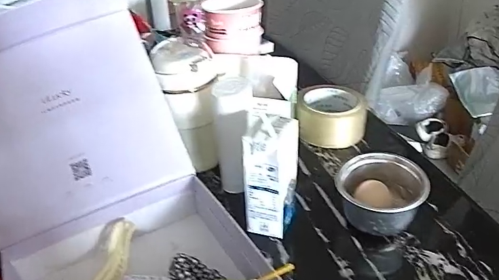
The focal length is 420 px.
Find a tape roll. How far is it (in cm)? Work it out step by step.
Position in the image: (326, 126)
Endpoints: (297, 116), (366, 116)
Size in pixels = 366 - 297 = 69 px
Real size ≈ 9.6 cm
Distance from the camera = focal length · real size / size in pixels = 420 · 9.6 / 69 = 58.4 cm
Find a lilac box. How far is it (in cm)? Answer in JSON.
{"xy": [73, 138], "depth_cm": 40.3}
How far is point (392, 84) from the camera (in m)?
2.025
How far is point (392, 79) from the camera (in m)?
2.025
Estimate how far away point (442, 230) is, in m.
0.433
